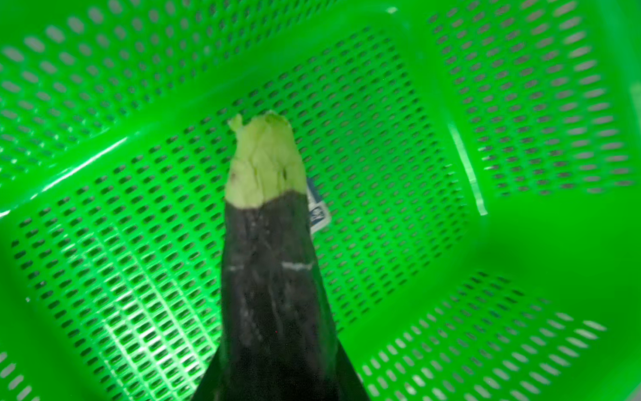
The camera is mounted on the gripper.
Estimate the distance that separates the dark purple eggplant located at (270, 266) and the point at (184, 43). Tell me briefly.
Somewhere around 125 millimetres.

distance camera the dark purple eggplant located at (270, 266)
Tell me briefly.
Approximately 68 millimetres.

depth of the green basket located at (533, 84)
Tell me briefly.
193 millimetres or so.

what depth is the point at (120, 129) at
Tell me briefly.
151 millimetres or so.

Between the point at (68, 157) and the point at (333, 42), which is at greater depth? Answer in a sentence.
The point at (333, 42) is the more distant one.

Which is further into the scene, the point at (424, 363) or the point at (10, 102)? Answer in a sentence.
The farther one is the point at (424, 363).

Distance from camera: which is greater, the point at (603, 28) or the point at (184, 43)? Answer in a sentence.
It's the point at (603, 28).

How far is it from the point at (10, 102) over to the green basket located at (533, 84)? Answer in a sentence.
It comes to 275 millimetres.

